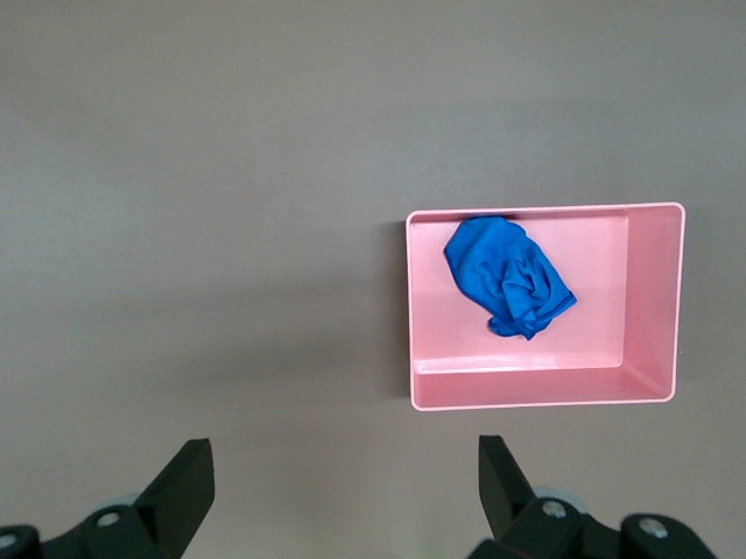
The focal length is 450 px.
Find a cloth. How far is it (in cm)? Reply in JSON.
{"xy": [507, 277], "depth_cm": 58.2}
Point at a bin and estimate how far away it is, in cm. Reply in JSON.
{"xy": [652, 290], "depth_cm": 56.8}
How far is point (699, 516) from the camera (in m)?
0.67
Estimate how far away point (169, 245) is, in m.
0.62
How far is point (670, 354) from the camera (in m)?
0.54
